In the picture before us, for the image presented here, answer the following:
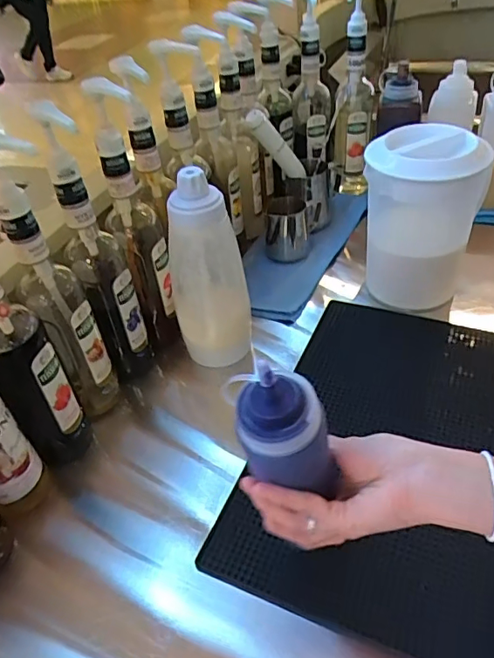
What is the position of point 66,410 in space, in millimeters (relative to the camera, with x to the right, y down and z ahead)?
(-206, 93, 591)

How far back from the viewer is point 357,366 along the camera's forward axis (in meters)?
0.788

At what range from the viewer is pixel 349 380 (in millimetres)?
801

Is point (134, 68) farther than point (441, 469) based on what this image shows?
Yes

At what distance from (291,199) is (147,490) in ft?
1.963

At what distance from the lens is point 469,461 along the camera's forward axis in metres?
0.359

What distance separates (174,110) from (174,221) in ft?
0.657

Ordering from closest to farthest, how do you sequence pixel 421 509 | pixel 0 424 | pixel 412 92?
1. pixel 421 509
2. pixel 0 424
3. pixel 412 92

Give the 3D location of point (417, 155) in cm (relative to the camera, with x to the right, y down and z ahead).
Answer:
(21.5, -21.8, 64.8)

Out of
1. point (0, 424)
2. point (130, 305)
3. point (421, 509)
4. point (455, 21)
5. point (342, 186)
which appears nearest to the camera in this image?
point (421, 509)

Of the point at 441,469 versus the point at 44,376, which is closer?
the point at 441,469

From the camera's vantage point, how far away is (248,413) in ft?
1.128

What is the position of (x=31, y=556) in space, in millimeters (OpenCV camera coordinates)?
(-269, 285, 645)

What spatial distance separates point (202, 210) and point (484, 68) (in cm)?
135.5

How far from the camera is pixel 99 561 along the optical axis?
0.965 metres

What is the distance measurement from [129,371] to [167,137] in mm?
331

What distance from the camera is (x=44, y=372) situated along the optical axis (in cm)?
54.6

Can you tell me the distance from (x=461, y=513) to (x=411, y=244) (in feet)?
1.584

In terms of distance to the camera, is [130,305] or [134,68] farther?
[130,305]

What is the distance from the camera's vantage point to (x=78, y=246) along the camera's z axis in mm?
609

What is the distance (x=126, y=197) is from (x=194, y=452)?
577 mm

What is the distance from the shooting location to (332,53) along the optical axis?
53.46 inches

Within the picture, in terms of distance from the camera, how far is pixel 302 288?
82.3 cm
